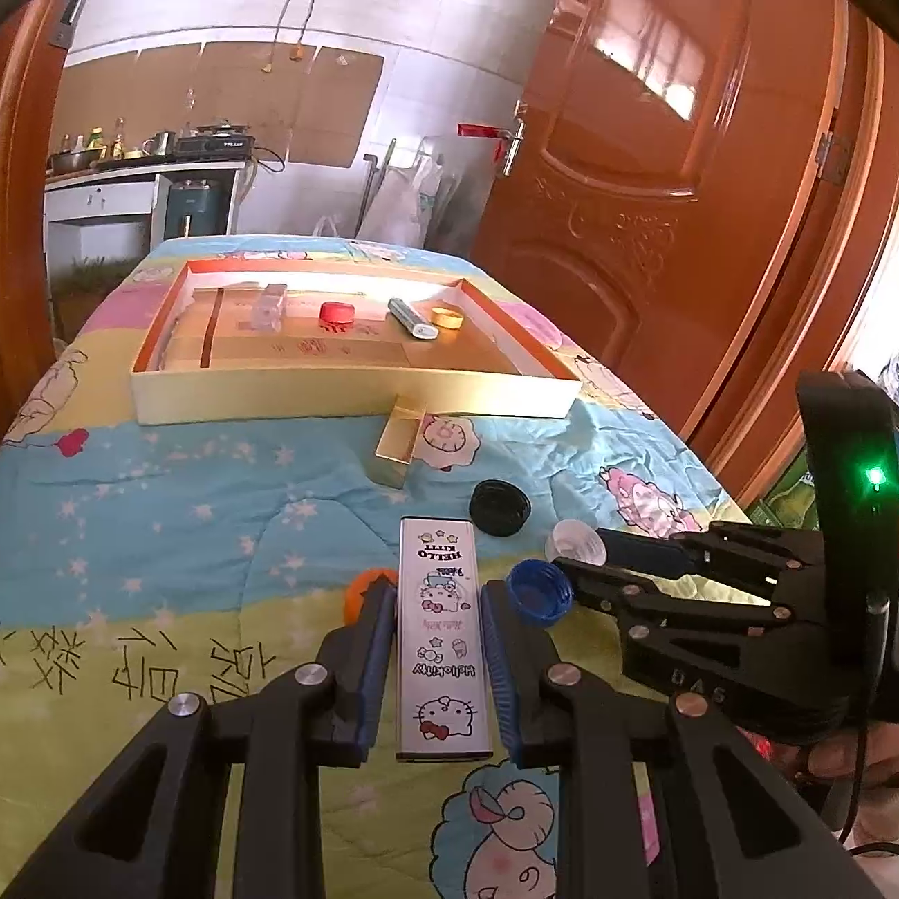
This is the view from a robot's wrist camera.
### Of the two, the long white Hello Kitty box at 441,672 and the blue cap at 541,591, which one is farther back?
The blue cap is more distant.

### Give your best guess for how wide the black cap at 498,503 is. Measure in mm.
It measures about 30 millimetres.

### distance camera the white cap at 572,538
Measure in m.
Estimated at 0.202 metres.

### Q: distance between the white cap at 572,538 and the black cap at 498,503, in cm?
Approximately 4.1 centimetres.

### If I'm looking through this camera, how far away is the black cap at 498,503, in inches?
About 8.4 inches from the camera.

